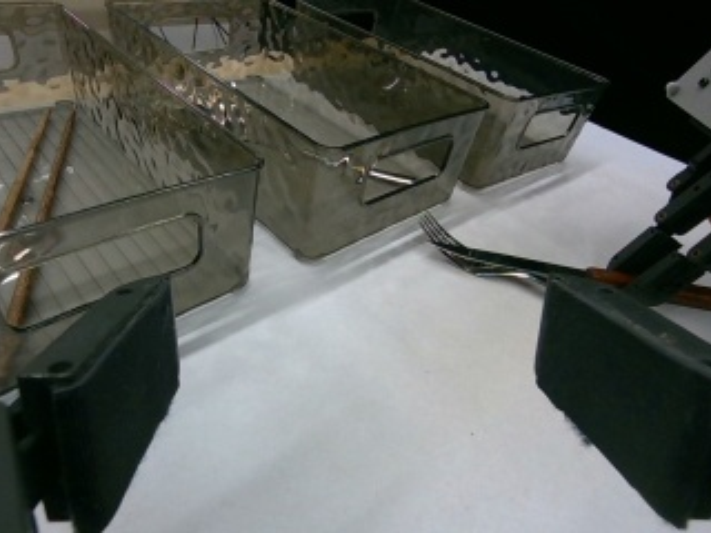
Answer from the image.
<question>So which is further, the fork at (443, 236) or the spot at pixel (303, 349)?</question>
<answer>the fork at (443, 236)</answer>
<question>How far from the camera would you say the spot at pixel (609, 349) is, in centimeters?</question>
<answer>8.2 centimeters</answer>
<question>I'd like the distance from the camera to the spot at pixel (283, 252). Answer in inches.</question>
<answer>11.4 inches</answer>
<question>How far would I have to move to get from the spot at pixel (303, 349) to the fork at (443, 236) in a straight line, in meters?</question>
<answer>0.144 meters</answer>
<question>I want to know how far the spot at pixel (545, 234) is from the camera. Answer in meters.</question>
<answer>0.367 meters</answer>
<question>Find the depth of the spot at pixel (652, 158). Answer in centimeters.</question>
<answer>52.6 centimeters</answer>
